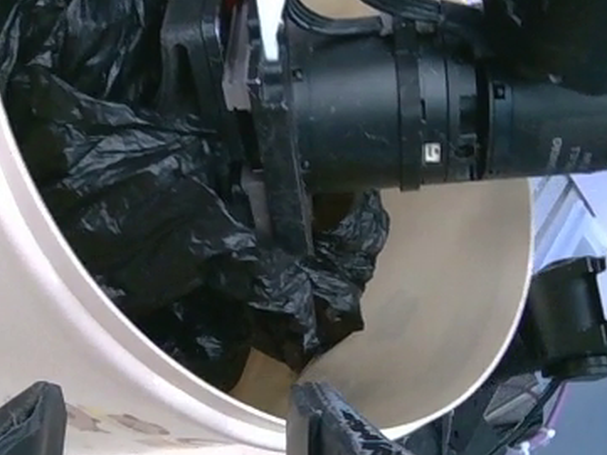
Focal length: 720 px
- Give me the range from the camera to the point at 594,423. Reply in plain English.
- Seen from the camera, the point at 594,423 lies at a depth of 29.0 inches.
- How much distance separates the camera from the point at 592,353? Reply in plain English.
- Looking through the camera, the point at 592,353 is about 21.2 inches away.
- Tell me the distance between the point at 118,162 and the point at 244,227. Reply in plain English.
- A string stretched from the point at 118,162 to the point at 244,227 would measure 1.8 inches.
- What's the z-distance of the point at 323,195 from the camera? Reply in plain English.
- The point at 323,195 appears at a camera distance of 10.7 inches.
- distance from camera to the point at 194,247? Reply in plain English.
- The point at 194,247 sits 9.0 inches from the camera.
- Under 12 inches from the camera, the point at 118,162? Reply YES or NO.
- YES
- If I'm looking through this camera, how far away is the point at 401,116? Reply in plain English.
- The range from the camera to the point at 401,116 is 8.7 inches.
